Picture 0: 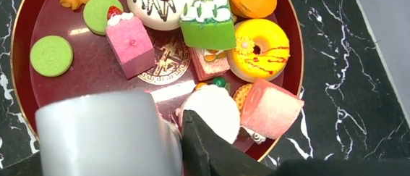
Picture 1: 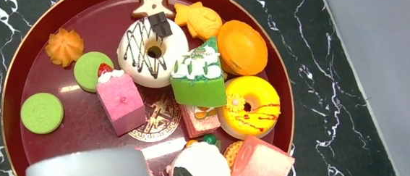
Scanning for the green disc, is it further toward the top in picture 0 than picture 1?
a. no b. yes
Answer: b.
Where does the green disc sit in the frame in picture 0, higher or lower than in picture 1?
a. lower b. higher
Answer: b.
